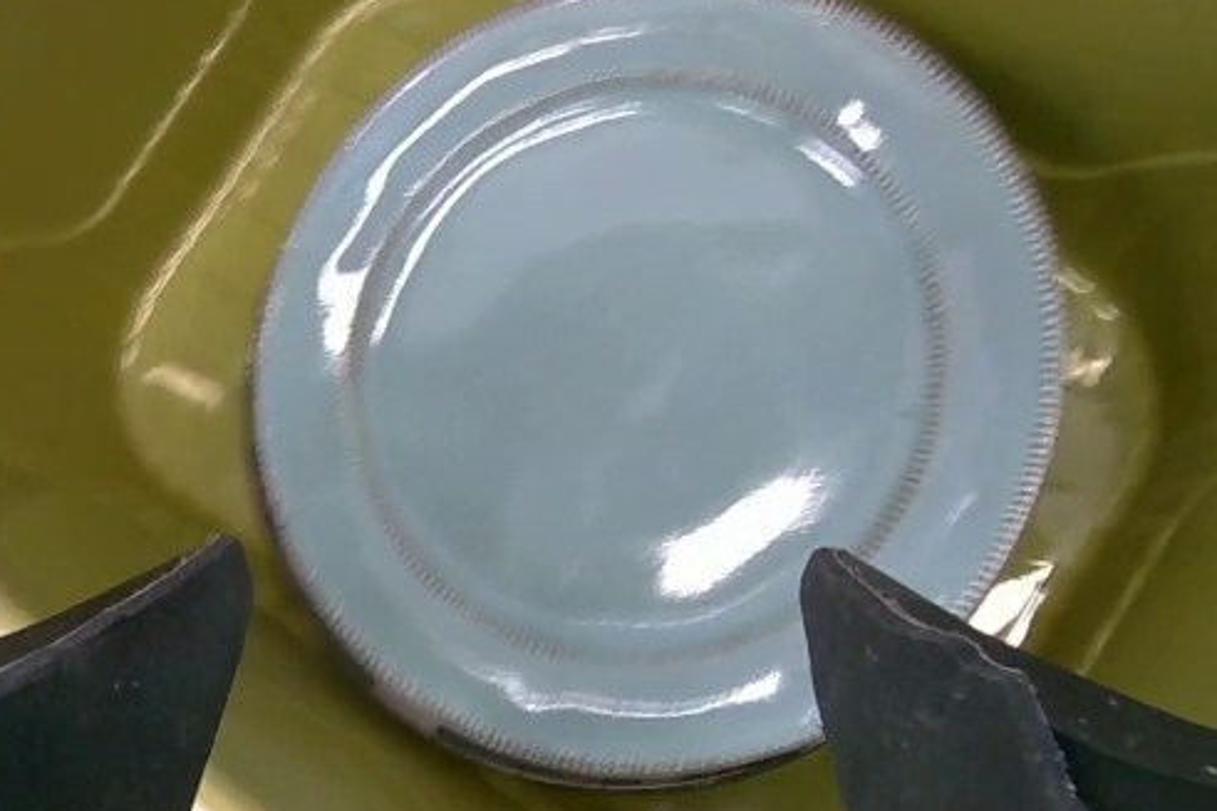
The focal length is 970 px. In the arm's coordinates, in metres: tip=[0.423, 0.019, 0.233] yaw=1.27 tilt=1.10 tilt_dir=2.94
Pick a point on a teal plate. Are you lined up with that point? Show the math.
Teal plate: pixel (650, 360)
Spot straight below the gripper: (617, 609)
Error right in the image ≈ 0.009 m
Error up in the image ≈ 0.068 m
Image right, in the arm's axes = (cos(yaw), sin(yaw)) = (cos(1.27), sin(1.27)) = (0.296, 0.955)
Image up, in the arm's axes = (-sin(yaw), cos(yaw)) = (-0.955, 0.296)
Move = error right * image right + error up * image up = 0.009 * (0.296, 0.955) + 0.068 * (-0.955, 0.296) = (-0.062, 0.029) m
New position = tip + move = (0.423, 0.019) + (-0.062, 0.029) = (0.361, 0.048) m
Length of the move = sqrt((-0.062)^2 + 0.029^2) = 0.068 m
Lined up (within 0.02 m)? 0.068 >= 0.02, so no
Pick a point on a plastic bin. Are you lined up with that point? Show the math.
Plastic bin: pixel (43, 174)
Spot straight below the gripper: (617, 609)
Error right in the image ≈ -0.197 m
Error up in the image ≈ 0.146 m
Image right, in the arm's axes = (cos(yaw), sin(yaw)) = (cos(1.27), sin(1.27)) = (0.296, 0.955)
Image up, in the arm's axes = (-sin(yaw), cos(yaw)) = (-0.955, 0.296)
Move = error right * image right + error up * image up = -0.197 * (0.296, 0.955) + 0.146 * (-0.955, 0.296) = (-0.198, -0.145) m
New position = tip + move = (0.423, 0.019) + (-0.198, -0.145) = (0.225, -0.126) m
Length of the move = sqrt((-0.198)^2 + (-0.145)^2) = 0.245 m
Lined up (within 0.02 m)? 0.245 >= 0.02, so no
